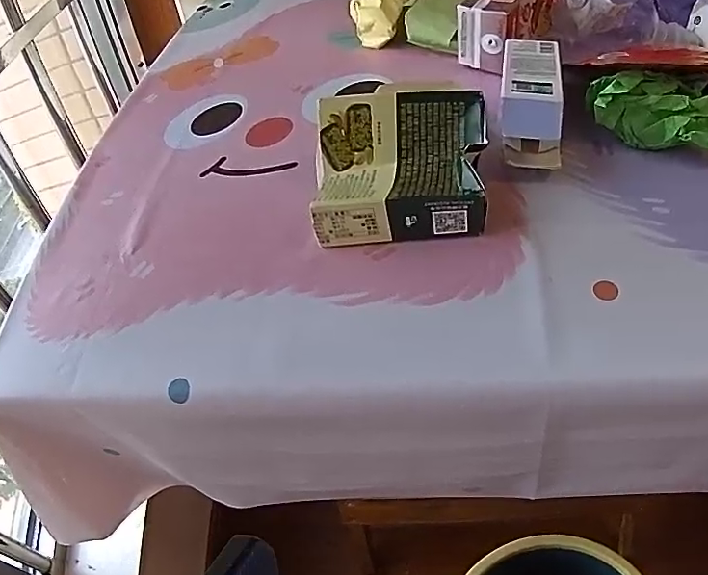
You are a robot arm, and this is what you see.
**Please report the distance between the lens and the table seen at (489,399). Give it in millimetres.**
267

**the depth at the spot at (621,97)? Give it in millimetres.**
335

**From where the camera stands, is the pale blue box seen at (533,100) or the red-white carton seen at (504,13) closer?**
pale blue box

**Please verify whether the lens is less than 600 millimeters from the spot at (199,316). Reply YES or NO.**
YES

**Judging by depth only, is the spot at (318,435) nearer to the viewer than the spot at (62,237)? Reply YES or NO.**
YES

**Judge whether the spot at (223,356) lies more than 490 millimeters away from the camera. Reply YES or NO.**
NO

